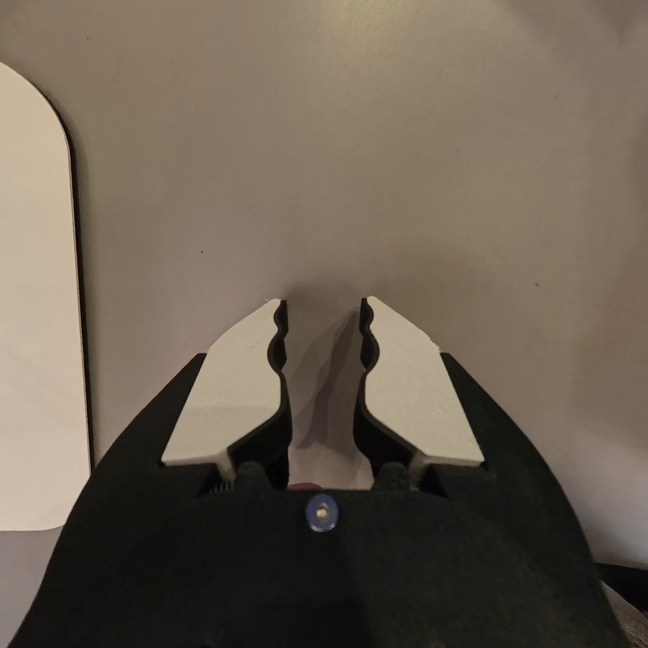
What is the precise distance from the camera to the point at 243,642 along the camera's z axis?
1.43 inches

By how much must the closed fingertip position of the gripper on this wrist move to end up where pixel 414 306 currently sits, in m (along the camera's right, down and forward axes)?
(0.051, 0.000, 0.012)

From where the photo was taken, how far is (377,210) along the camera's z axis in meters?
0.140

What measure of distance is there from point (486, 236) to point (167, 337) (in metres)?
0.180

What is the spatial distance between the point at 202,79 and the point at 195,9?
0.078ft

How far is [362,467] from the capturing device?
177 millimetres

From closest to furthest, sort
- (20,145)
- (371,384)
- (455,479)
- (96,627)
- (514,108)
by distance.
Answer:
(96,627) < (455,479) < (371,384) < (20,145) < (514,108)

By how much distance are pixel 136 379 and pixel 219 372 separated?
9.2 cm

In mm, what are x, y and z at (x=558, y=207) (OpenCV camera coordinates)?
(130, -65, 151)

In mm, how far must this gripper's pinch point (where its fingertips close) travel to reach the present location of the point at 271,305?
33

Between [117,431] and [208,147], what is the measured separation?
155 millimetres

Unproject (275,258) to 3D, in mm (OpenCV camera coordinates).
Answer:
(-25, -33, 139)

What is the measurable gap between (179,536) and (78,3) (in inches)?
7.34

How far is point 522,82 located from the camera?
133 mm

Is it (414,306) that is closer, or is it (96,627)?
(96,627)

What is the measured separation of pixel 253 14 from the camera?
114 mm

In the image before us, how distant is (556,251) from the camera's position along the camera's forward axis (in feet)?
0.515

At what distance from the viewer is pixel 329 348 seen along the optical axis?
0.155m

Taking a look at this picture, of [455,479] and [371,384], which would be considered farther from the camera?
[371,384]

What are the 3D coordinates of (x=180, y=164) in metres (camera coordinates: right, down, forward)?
(-0.065, -0.073, 0.124)

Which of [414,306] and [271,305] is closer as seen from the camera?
[271,305]

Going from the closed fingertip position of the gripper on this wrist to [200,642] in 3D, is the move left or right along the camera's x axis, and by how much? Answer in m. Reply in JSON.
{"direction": "left", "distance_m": 0.017}

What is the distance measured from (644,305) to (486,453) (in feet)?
0.668

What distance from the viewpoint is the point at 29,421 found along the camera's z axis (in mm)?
140

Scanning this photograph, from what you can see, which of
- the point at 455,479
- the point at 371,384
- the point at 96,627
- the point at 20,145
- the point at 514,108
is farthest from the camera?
the point at 514,108

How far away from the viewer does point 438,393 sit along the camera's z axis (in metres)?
0.077

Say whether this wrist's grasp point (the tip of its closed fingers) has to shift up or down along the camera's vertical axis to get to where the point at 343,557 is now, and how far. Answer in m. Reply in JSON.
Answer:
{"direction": "down", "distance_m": 0.048}
